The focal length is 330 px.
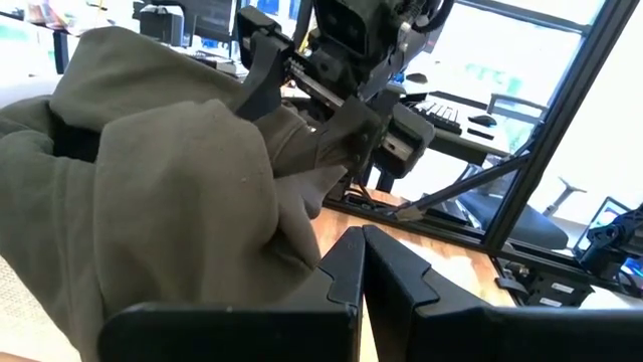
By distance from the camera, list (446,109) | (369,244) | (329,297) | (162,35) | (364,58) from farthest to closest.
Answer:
(162,35) > (446,109) > (364,58) > (369,244) > (329,297)

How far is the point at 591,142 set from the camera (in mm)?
2783

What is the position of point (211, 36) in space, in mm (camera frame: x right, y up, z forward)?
(-1122, 1470, 3218)

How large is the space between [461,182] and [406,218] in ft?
0.482

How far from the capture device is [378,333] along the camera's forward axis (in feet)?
0.274

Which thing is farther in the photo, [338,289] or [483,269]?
[483,269]

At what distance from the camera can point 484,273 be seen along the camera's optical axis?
683mm

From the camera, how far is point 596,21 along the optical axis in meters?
0.561

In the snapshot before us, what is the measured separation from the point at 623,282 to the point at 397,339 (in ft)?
3.225

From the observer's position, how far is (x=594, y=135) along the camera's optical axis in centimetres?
276.2

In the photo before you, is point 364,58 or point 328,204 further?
point 328,204

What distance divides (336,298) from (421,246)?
70.0cm

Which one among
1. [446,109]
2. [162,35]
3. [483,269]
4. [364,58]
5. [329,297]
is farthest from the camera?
[162,35]

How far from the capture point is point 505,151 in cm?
95.1

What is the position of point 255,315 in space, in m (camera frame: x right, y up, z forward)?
(-0.007, -0.014, 0.034)

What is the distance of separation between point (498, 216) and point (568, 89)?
29.1 centimetres

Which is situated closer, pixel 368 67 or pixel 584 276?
pixel 368 67

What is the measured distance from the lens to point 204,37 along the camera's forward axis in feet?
10.618

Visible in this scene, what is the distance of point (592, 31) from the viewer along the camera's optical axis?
56.6 cm

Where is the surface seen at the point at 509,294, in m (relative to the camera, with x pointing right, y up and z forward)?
(0.367, -0.216, 0.637)

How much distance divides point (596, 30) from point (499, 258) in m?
0.489

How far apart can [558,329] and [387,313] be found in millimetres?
43

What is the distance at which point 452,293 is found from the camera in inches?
2.42
